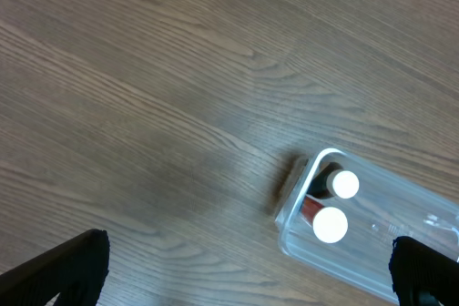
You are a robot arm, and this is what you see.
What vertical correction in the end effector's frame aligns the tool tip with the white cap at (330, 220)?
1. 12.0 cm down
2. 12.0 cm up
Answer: 1.
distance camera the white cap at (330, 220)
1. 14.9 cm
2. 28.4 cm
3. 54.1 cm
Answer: 2.
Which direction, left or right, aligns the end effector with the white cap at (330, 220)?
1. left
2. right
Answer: 2.
